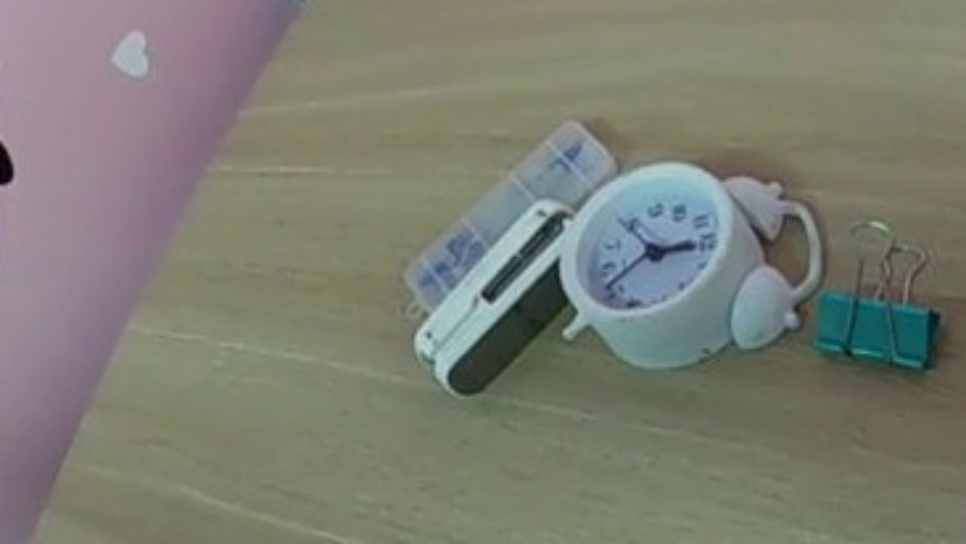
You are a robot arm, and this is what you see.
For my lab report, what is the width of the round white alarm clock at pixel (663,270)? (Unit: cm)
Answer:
11.9 cm
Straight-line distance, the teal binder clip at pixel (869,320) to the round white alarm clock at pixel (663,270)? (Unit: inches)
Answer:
3.8 in
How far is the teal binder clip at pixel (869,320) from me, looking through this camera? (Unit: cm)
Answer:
45.5 cm
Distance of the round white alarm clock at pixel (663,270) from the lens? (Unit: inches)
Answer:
19.5 in
